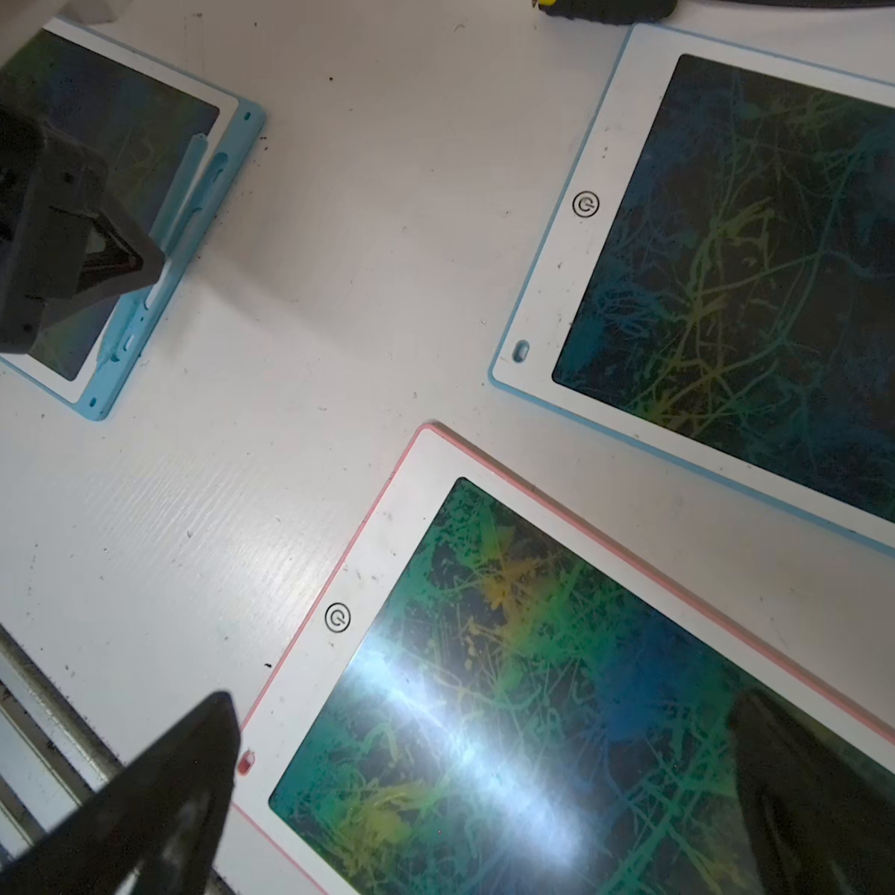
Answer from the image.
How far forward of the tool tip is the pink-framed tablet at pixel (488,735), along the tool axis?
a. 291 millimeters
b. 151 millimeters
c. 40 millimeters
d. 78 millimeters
d
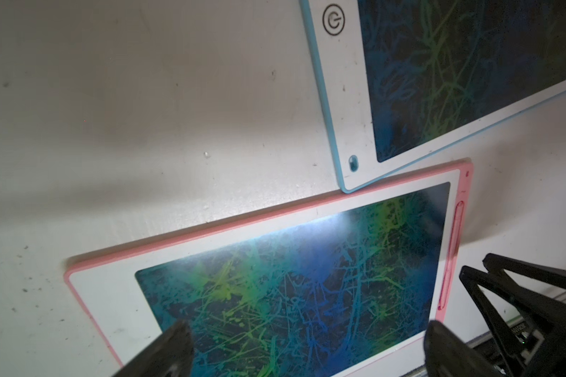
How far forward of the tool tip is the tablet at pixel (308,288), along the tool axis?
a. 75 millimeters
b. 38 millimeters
a
